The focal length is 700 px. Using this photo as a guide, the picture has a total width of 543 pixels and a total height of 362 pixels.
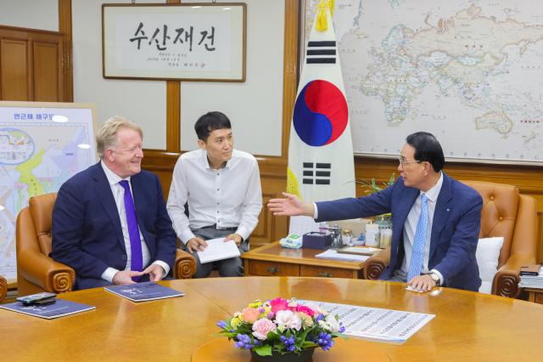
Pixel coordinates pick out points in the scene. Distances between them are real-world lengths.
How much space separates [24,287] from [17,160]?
1.02 meters

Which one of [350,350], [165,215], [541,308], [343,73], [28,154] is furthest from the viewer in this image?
[343,73]

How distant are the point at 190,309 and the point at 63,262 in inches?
45.2

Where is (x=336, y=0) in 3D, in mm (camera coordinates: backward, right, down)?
(-5195, 484, -1344)

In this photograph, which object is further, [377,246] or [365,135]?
[365,135]

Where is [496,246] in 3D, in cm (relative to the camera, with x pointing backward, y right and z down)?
(-388, 126, 36)

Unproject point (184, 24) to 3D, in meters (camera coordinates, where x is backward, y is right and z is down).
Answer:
(-5.66, -0.71, -1.27)

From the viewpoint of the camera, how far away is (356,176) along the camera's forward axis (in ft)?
17.4

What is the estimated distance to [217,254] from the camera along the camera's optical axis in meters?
3.90

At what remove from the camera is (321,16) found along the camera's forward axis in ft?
16.0

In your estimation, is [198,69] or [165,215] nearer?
[165,215]

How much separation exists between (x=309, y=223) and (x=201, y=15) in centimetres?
201

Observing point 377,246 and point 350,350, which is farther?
point 377,246

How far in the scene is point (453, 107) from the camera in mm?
4996

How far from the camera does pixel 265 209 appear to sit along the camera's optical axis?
18.5ft

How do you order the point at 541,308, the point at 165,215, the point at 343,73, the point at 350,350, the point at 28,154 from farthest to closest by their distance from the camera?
the point at 343,73
the point at 28,154
the point at 165,215
the point at 541,308
the point at 350,350

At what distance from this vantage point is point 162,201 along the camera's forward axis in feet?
11.8

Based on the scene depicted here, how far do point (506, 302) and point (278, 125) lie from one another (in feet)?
10.6

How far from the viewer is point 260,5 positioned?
5484 millimetres

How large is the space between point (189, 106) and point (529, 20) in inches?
105

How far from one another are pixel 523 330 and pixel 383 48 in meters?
3.24

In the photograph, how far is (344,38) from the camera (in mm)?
5203

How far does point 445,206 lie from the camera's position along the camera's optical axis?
3.27 meters
